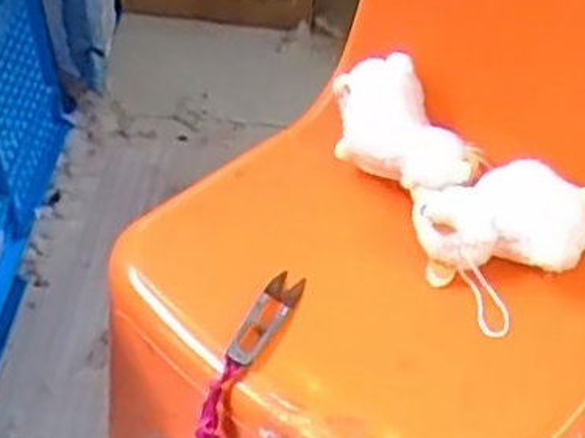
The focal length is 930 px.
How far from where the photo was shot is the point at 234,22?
4.361ft

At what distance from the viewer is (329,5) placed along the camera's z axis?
1455 millimetres

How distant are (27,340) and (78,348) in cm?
5.8

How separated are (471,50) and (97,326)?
0.47m

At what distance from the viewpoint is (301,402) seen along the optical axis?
564mm

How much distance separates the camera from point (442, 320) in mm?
635

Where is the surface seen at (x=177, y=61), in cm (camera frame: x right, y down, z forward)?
(-15.6, -21.4, 129.0)

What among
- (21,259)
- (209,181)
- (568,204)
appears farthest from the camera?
(21,259)

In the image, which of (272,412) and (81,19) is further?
(81,19)

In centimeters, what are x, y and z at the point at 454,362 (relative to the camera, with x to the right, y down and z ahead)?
(10.7, 9.4, 60.5)

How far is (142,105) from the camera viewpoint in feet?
4.00

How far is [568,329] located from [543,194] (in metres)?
0.10

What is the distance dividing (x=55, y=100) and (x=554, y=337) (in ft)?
2.31

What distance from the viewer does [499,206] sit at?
64.5 centimetres

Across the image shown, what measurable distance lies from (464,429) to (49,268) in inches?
23.79

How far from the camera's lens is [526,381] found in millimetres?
588

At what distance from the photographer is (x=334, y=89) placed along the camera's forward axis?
708 millimetres

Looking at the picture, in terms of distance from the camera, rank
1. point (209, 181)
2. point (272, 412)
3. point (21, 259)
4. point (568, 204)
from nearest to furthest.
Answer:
1. point (272, 412)
2. point (568, 204)
3. point (209, 181)
4. point (21, 259)

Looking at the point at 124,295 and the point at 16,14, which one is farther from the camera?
the point at 16,14

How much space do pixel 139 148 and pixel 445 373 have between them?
66.7 centimetres

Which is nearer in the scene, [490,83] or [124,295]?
[124,295]

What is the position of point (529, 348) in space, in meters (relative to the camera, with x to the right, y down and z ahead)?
(0.158, 0.086, 0.609)

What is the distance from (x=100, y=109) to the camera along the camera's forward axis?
116.3 cm
